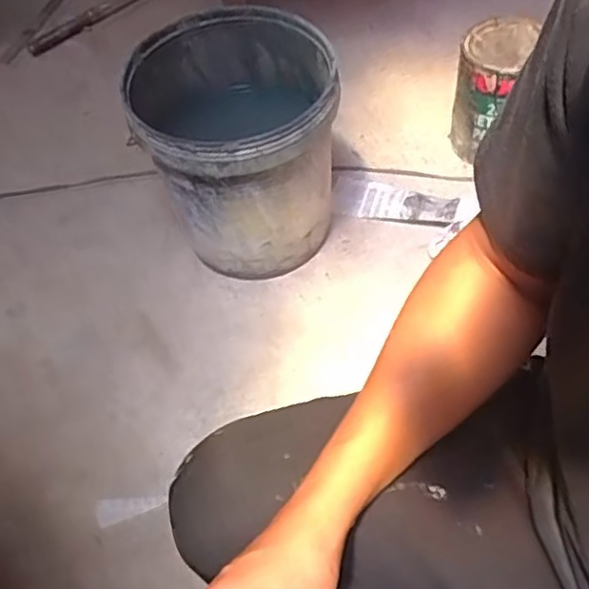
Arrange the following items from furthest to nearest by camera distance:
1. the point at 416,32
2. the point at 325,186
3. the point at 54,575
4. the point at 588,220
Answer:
the point at 416,32, the point at 325,186, the point at 54,575, the point at 588,220

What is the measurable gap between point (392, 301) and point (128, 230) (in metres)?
0.523

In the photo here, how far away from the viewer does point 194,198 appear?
959 mm

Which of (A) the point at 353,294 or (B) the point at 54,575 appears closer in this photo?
(B) the point at 54,575

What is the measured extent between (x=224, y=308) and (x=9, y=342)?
354mm

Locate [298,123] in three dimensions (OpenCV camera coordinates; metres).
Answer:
(0.006, -0.226, 0.873)

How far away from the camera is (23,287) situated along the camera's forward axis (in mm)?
1157

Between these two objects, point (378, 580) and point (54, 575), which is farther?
point (54, 575)

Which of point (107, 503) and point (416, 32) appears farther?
point (416, 32)

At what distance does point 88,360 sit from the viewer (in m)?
1.063

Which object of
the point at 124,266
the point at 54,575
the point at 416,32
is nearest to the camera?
the point at 54,575

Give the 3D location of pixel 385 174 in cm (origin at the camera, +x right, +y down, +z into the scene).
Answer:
(17.5, -22.8, 124.9)

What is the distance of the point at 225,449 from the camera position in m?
0.496

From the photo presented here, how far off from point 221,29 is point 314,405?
2.450 ft

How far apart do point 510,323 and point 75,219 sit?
1014 mm

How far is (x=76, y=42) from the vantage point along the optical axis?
161.3 centimetres

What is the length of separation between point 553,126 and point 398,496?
0.919 feet

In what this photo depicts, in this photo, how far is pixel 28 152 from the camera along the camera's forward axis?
1397 millimetres

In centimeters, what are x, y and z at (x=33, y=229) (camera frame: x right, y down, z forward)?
(-48.6, -11.9, 124.0)

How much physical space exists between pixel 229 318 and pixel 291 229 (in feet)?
0.603

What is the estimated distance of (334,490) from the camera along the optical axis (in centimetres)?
40.3

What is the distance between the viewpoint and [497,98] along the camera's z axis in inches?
43.33

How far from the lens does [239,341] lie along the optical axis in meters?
1.055
